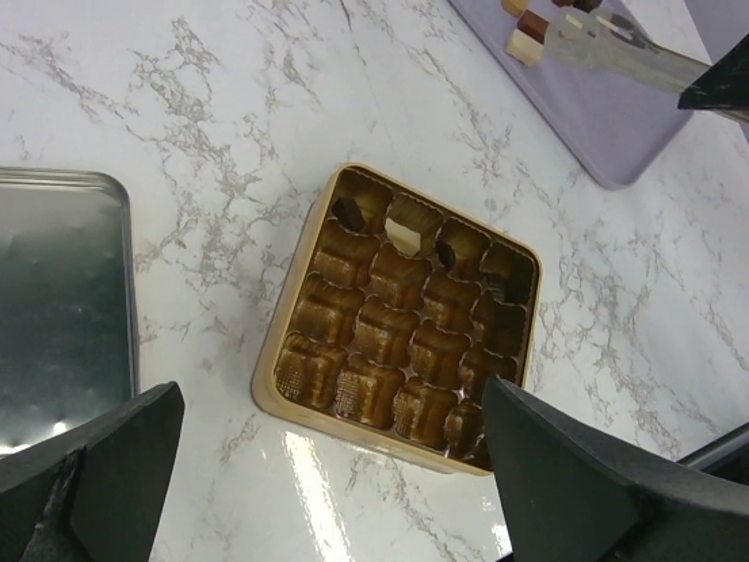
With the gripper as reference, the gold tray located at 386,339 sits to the right.
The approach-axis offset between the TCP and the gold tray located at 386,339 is 162 millimeters.
